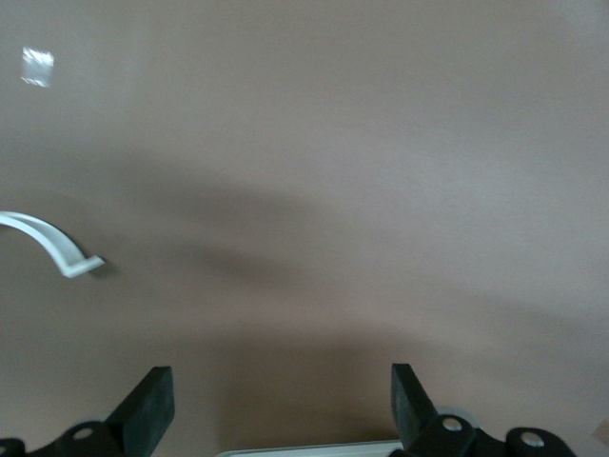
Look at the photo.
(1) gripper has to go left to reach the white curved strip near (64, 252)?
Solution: yes
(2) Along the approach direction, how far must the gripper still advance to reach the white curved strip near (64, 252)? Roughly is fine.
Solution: Something like 0.19 meters.
